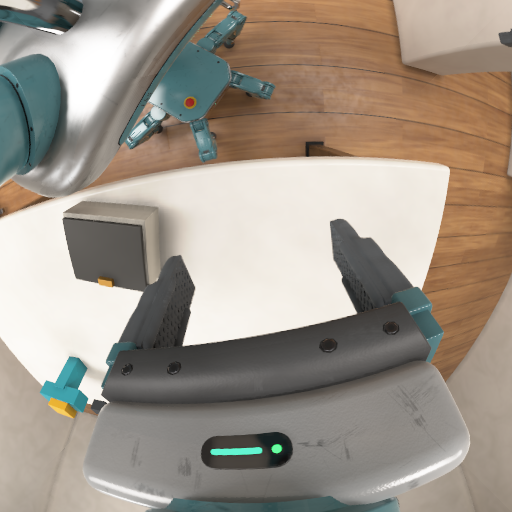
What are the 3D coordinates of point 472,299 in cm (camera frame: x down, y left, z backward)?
(41.3, -205.6, -164.5)

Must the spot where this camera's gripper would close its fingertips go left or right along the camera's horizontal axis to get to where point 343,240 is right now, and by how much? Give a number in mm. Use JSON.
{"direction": "right", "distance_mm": 44}

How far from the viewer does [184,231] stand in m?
0.40

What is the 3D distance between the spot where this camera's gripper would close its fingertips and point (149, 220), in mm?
250

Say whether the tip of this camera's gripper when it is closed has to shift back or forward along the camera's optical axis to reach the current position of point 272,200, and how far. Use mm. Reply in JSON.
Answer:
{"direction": "forward", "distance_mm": 218}

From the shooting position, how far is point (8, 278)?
17.54 inches

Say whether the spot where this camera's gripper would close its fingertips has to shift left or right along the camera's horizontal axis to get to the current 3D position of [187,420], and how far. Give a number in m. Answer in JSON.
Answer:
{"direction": "left", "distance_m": 0.017}

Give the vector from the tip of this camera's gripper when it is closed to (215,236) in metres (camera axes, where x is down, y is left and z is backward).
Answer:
(-0.033, 0.069, -0.248)

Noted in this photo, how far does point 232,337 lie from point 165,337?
44.3 cm

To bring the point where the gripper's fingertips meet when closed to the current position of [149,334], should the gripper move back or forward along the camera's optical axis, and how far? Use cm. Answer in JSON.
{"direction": "back", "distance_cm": 6.1}

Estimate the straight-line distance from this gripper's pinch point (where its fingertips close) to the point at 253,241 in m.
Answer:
0.26

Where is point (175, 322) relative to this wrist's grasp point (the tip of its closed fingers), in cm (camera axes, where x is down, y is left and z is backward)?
(3.5, 4.4, 3.2)

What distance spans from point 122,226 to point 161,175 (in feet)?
0.33

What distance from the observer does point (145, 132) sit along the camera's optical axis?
804 millimetres

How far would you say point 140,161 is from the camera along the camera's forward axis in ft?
3.54

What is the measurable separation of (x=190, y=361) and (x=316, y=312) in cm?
46.1

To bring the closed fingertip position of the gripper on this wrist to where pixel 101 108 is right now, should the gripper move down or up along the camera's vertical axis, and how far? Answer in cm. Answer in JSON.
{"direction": "up", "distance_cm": 15.9}

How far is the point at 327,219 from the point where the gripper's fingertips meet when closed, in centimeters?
26.9

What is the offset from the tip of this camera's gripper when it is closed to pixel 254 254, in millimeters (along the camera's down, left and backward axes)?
(-3, 4, -266)

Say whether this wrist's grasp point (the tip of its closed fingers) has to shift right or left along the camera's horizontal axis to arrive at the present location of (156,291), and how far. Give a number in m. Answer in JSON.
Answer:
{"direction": "left", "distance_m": 0.053}
